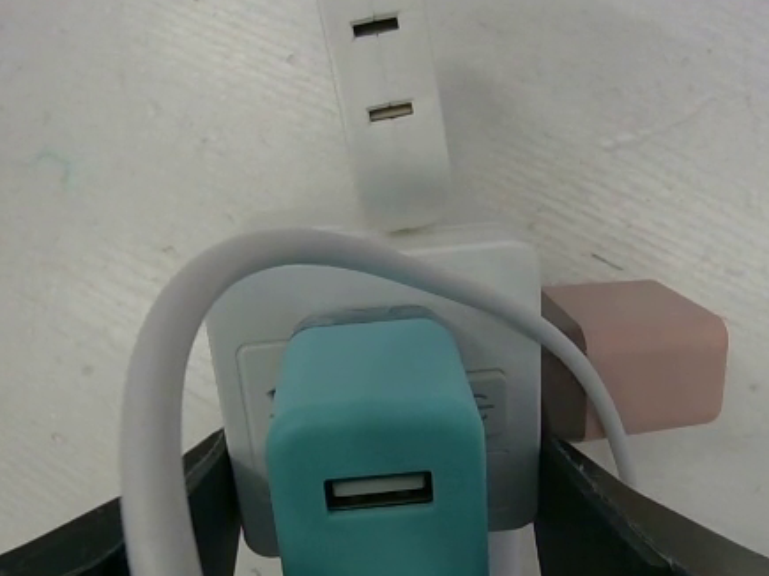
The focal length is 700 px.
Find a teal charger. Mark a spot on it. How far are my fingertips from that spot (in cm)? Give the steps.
Where the fingertips would meet: at (389, 450), depth ≈ 14.9 cm
Teal charger: at (375, 439), depth ≈ 9.5 cm
Ahead = object depth − fingertip depth = 9.5 − 14.9 = -5.4 cm
Right of the fingertips ≈ -0.1 cm
Down from the fingertips ≈ -0.8 cm
Distance = √(ahead² + right² + down²) = √((-5.4)² + (-0.1)² + (-0.8)²) = 5.5 cm
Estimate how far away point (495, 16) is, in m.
0.19
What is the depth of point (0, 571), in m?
0.08
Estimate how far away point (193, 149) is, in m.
0.20
